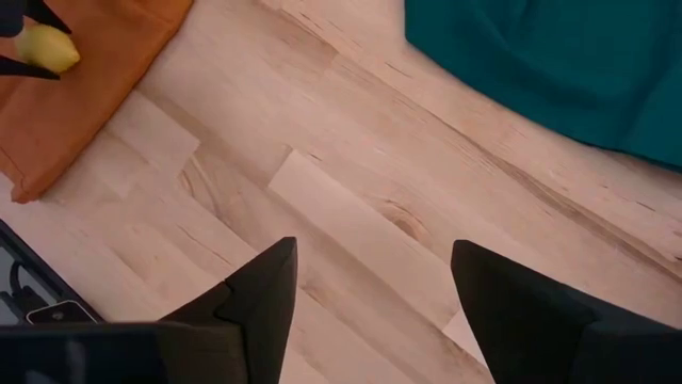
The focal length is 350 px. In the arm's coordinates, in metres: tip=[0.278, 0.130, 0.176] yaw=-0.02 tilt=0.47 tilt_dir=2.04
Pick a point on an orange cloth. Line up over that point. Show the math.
Orange cloth: at (55, 112)
Where the gripper would land: (403, 229)
Gap right in the picture ≈ -0.345 m
Gap up in the picture ≈ 0.114 m
Picture right, in the arm's axes = (cos(yaw), sin(yaw)) = (cos(-0.02), sin(-0.02)) = (1.000, -0.020)
Picture up, in the arm's axes = (-sin(yaw), cos(yaw)) = (0.020, 1.000)
Move = gap right × picture right + gap up × picture up = -0.345 × (1.000, -0.020) + 0.114 × (0.020, 1.000) = (-0.343, 0.121) m
Goal = tip + move = (0.278, 0.130) + (-0.343, 0.121) = (-0.065, 0.251) m
Length of the move = √((-0.343)² + 0.121²) = 0.364 m
Lined up before the move (within 0.02 m)? 0.364 ≥ 0.02, so no
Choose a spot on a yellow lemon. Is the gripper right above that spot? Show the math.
Yellow lemon: at (46, 47)
Where the gripper would land: (403, 229)
Gap right in the picture ≈ -0.330 m
Gap up in the picture ≈ 0.168 m
Picture right, in the arm's axes = (cos(yaw), sin(yaw)) = (cos(-0.02), sin(-0.02)) = (1.000, -0.020)
Picture up, in the arm's axes = (-sin(yaw), cos(yaw)) = (0.020, 1.000)
Move = gap right × picture right + gap up × picture up = -0.330 × (1.000, -0.020) + 0.168 × (0.020, 1.000) = (-0.327, 0.175) m
Goal = tip + move = (0.278, 0.130) + (-0.327, 0.175) = (-0.049, 0.305) m
Length of the move = √((-0.327)² + 0.175²) = 0.371 m
Lined up (within 0.02 m)? 0.371 ≥ 0.02, so no
